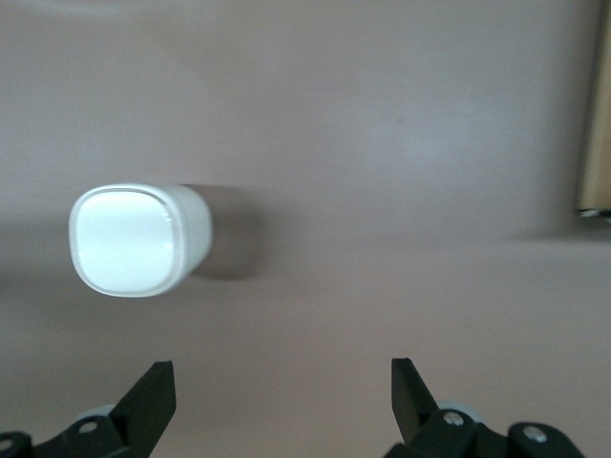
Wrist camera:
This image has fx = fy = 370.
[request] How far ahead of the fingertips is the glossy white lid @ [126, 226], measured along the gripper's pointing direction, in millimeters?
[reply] 255 millimeters
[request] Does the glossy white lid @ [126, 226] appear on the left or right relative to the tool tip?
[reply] left
